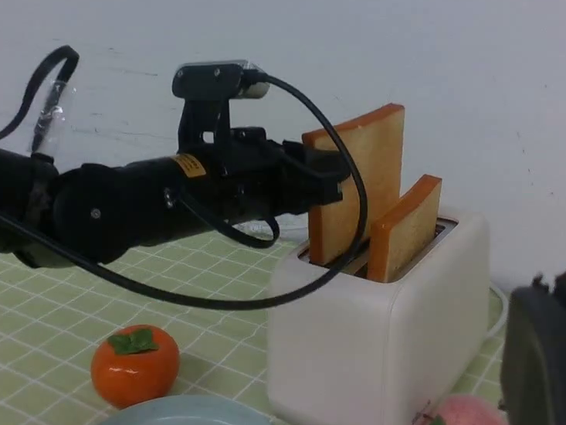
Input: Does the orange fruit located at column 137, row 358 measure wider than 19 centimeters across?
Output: nope
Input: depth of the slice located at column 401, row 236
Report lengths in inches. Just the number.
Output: 21.7
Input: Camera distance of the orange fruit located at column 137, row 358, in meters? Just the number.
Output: 0.648
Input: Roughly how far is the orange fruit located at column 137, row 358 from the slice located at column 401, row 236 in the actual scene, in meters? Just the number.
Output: 0.276
